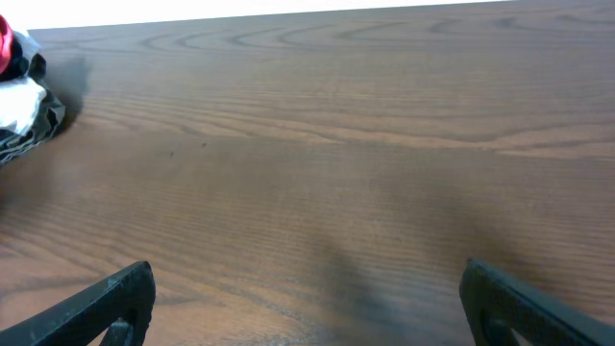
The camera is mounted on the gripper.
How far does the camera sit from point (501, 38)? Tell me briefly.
Somewhere near 40.9 centimeters.
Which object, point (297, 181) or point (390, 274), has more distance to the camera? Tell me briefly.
Point (297, 181) is further away.
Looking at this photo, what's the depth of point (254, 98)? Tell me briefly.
About 40.6 centimeters.
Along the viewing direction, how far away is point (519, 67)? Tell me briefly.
Roughly 36.2 centimeters from the viewpoint.
